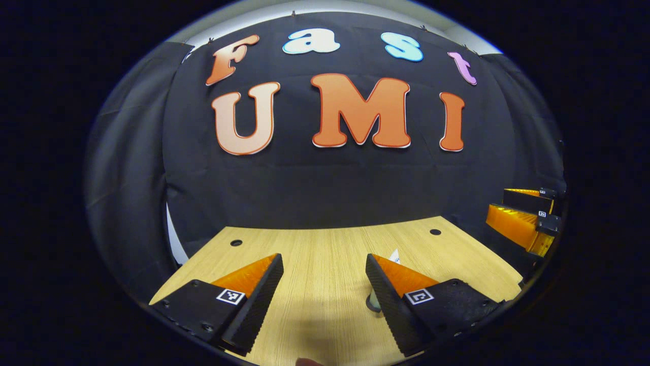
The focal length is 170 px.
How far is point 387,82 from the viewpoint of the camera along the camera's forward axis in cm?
43.2

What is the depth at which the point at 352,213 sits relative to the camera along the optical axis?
60.2cm

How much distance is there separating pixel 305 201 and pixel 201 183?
471 millimetres

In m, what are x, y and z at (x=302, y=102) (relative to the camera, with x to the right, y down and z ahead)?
(-0.074, -0.311, 0.467)

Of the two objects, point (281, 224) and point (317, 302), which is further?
point (281, 224)

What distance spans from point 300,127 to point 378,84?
330mm

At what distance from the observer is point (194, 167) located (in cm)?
52.3

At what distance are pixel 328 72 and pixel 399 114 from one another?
0.987 feet

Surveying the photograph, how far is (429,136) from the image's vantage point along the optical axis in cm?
50.2

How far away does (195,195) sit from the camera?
56.2 cm

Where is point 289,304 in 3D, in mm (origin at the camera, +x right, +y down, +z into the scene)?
(-82, 314, 266)

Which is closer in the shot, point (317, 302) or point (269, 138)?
point (317, 302)

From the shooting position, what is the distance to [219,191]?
0.56 m

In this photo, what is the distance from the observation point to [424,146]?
517 millimetres

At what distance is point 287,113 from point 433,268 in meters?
0.72

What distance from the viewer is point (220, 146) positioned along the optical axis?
507 mm

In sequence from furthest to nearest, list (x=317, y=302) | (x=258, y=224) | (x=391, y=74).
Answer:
(x=258, y=224)
(x=391, y=74)
(x=317, y=302)
